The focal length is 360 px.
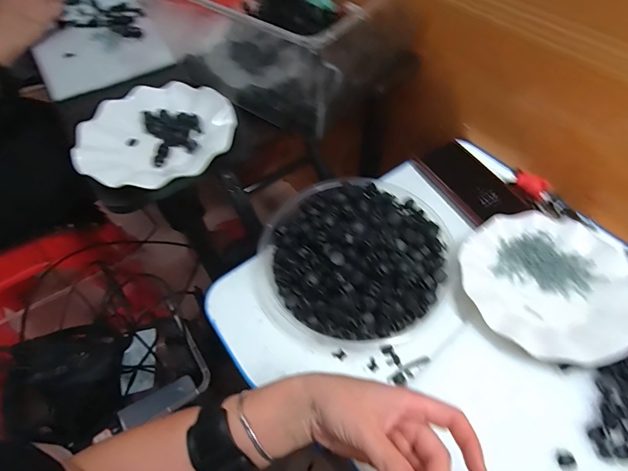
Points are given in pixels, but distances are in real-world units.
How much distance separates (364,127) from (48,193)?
2.084ft

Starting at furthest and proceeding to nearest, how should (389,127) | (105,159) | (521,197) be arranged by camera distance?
1. (389,127)
2. (521,197)
3. (105,159)

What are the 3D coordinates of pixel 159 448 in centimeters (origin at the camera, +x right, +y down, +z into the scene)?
(-12.2, 16.8, 28.6)

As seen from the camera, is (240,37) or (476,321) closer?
(476,321)

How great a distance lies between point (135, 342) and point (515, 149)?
0.780m

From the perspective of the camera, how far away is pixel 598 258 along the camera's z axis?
431 millimetres

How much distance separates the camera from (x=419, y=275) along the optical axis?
16.59 inches

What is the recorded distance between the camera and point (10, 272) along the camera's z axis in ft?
2.456

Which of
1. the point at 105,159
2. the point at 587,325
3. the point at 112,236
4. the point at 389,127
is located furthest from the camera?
the point at 112,236

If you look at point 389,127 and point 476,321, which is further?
point 389,127

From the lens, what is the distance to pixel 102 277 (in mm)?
690

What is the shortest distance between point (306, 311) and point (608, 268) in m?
0.354

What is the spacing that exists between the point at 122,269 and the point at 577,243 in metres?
0.750

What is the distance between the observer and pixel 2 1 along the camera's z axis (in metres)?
0.579

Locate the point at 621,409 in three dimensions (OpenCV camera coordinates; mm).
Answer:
(298, 169, 352)

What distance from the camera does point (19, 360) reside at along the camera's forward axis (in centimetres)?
58.9

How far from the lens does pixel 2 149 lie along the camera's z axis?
58.5 centimetres

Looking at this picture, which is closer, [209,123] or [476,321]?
[476,321]

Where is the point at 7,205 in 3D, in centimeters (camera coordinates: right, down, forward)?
(-57.9, -5.6, 68.5)

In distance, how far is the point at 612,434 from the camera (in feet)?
1.120

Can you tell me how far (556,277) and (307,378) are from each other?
12.97 inches

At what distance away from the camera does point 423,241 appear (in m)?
0.444

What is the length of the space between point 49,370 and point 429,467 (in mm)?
611
